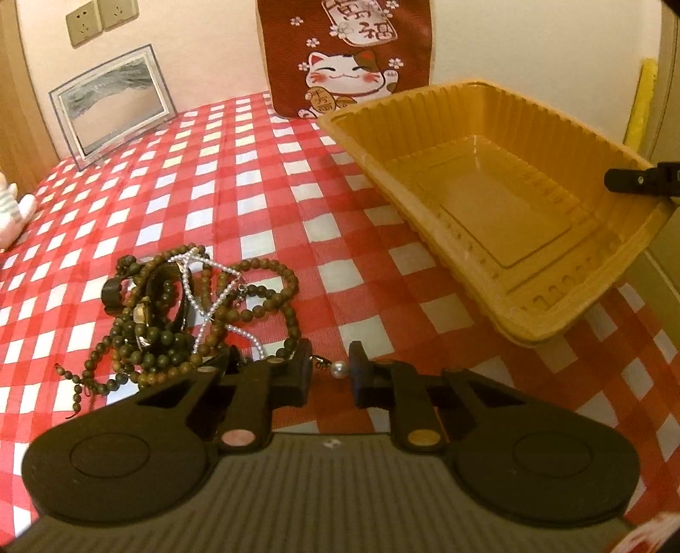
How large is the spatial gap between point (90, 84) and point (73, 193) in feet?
0.659

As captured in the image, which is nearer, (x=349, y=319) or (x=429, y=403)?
(x=429, y=403)

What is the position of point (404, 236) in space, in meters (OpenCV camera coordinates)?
(0.056, -0.025, 0.237)

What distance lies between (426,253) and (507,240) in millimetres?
67

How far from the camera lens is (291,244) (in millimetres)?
240

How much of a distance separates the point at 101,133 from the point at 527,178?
629 mm

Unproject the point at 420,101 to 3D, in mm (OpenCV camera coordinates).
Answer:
(88, -167, 273)

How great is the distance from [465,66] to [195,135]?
2.033 feet

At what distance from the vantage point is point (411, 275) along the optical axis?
209mm

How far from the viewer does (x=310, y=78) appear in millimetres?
375

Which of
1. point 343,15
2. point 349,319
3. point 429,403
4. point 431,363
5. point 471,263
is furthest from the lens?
point 343,15

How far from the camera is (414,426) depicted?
2.50 inches

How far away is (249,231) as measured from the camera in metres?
0.255

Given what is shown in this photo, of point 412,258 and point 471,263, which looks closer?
point 471,263

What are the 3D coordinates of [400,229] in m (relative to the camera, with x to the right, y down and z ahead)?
(0.054, -0.031, 0.243)

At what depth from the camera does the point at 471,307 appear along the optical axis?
18.6cm

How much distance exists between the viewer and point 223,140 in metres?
0.399

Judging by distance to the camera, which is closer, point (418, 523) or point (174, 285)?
point (418, 523)

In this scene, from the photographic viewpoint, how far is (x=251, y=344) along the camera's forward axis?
0.595 feet

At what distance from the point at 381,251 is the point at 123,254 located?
9.11 inches

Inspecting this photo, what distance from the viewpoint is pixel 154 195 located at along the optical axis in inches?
12.46

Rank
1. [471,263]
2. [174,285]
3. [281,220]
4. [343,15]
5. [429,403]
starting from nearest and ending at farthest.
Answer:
[429,403] < [471,263] < [174,285] < [281,220] < [343,15]

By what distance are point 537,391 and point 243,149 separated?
0.388m
